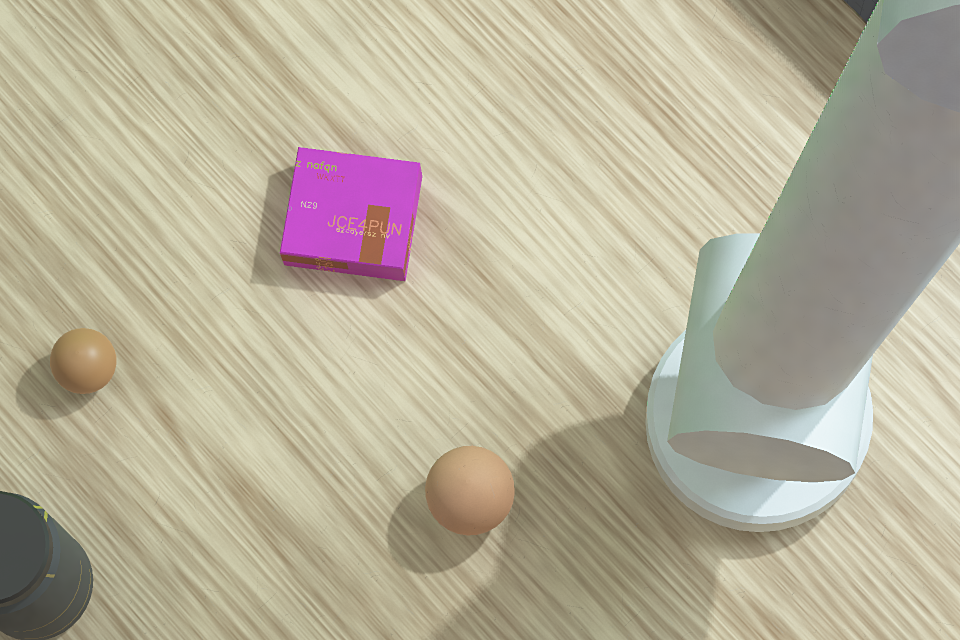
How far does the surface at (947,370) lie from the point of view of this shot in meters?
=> approximately 1.64 m
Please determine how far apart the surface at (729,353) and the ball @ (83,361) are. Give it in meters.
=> approximately 0.45 m
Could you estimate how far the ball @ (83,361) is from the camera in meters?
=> approximately 1.62 m
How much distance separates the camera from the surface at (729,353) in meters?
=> approximately 1.40 m
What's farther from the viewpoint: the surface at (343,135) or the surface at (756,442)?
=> the surface at (343,135)
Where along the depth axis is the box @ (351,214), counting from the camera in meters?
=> approximately 1.65 m
